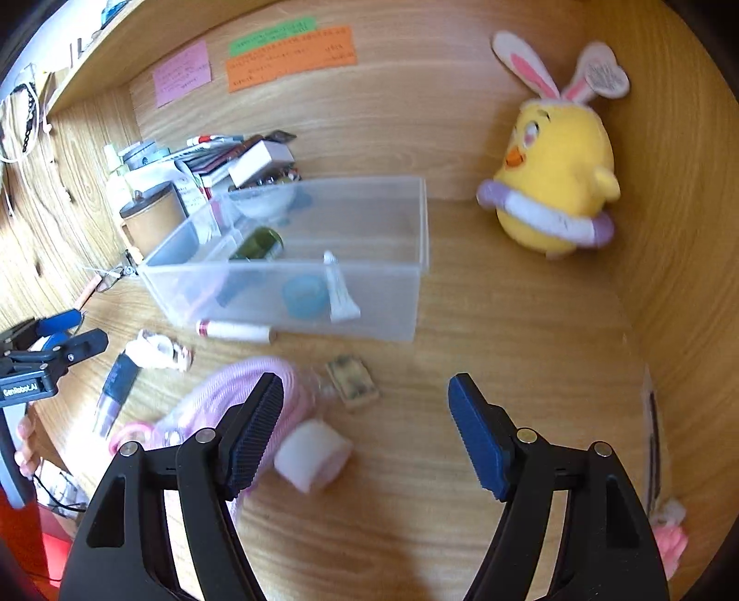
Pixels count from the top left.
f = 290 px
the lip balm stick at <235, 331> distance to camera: 0.225 metres
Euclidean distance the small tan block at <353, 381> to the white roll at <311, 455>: 0.065 metres
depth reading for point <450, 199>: 0.382 metres
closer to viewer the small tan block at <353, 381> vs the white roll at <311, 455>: the white roll
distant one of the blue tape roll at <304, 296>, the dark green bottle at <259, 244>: the dark green bottle
